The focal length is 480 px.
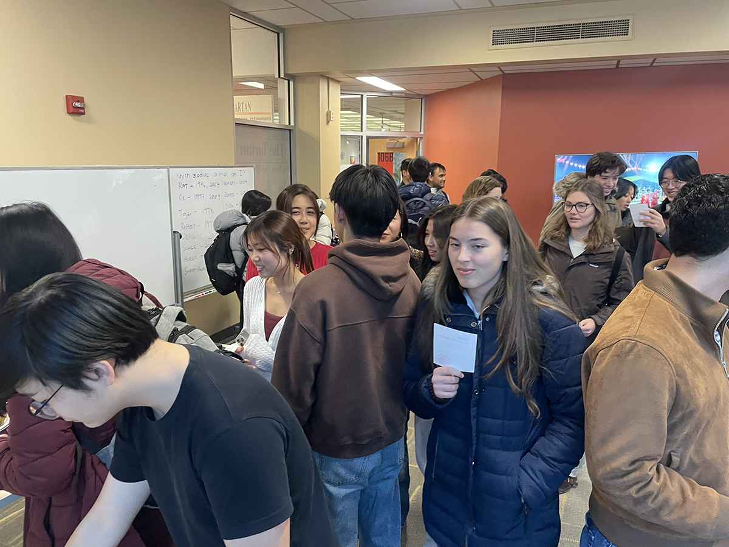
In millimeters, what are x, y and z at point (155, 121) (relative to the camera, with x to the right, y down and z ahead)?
(-1708, -1237, 3922)

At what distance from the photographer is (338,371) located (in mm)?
1413

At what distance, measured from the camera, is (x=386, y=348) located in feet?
4.91

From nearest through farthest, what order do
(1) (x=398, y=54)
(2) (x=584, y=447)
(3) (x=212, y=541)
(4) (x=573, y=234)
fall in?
(3) (x=212, y=541) < (2) (x=584, y=447) < (4) (x=573, y=234) < (1) (x=398, y=54)

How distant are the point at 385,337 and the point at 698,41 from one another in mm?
4817

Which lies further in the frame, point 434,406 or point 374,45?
point 374,45

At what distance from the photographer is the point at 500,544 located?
4.14 feet

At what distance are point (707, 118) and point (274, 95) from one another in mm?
4982

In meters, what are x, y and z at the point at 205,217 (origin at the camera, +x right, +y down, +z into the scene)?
(-1.36, -0.47, 4.09)

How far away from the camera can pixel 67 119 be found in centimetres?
322

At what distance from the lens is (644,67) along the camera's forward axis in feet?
17.8

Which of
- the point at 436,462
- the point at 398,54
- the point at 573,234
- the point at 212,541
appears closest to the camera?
the point at 212,541

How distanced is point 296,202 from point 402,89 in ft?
17.4

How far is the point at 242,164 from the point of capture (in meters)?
5.18

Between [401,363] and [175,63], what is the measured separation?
3.71m

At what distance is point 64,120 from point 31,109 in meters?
0.22

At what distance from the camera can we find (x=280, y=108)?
6027 millimetres

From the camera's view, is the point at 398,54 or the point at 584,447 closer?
the point at 584,447

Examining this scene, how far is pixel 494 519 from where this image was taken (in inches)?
49.3

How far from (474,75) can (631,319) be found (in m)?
5.82

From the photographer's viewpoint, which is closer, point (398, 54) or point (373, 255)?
point (373, 255)

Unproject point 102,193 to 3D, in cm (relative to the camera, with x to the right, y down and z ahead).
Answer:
(-169, -52, 310)

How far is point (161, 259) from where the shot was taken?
3.63 metres
